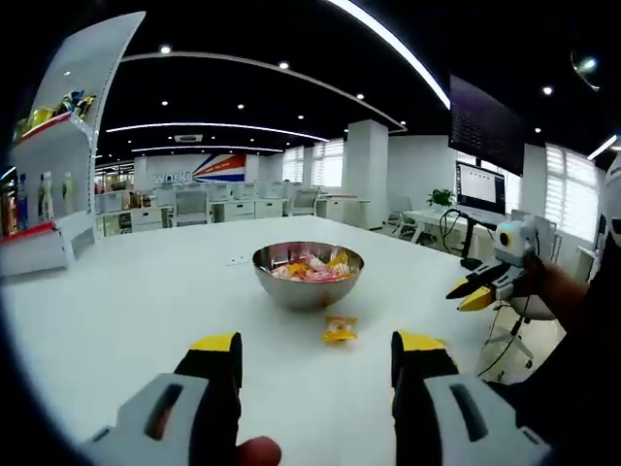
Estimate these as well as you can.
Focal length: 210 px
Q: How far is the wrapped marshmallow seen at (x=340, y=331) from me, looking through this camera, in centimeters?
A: 27.3 centimeters
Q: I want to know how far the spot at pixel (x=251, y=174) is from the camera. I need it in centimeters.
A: 610.5 centimeters
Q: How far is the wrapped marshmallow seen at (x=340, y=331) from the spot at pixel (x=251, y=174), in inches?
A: 258.3 inches
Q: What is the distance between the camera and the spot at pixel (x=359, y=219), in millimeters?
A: 4172 millimeters
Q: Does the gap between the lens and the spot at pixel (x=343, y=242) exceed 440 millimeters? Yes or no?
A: yes
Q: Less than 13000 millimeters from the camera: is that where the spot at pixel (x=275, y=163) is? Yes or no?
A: yes
